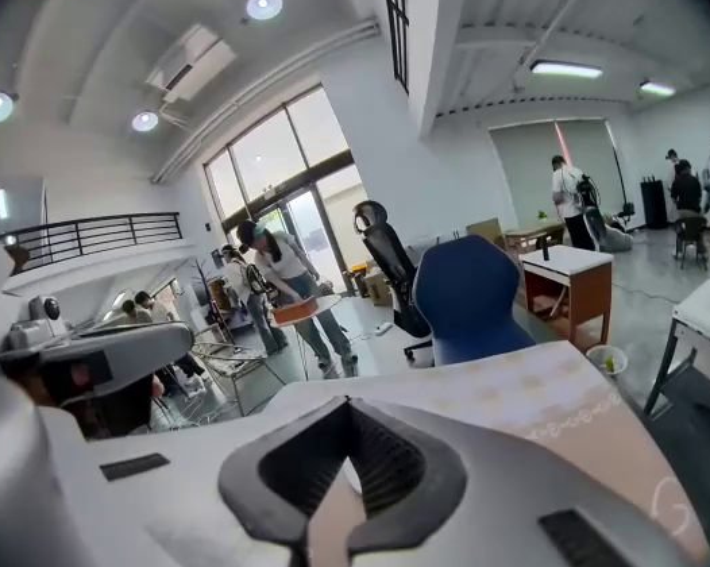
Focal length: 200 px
Operator: Which is the far one, the spot at (290, 367) or the spot at (402, 189)? Return JSON.
Robot: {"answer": "spot at (402, 189)"}
Operator: Who is nearer to the camera, the spot at (536, 375) or the spot at (362, 157)? Return JSON.
Robot: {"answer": "spot at (536, 375)"}
Operator: distance camera the spot at (424, 119)
In meters, please. Return JSON.
Robot: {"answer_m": 2.35}
Operator: Give me the range from the camera to the spot at (280, 347). In meters, please. Return JSON.
Robot: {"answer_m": 2.72}
Operator: Find the distance between the spot at (170, 265) and the camera. In meters, please. Return JSON.
Robot: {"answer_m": 4.25}
Operator: So how far is the spot at (402, 189) from the spot at (424, 119), in meters? Return JSON.
Robot: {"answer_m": 1.15}
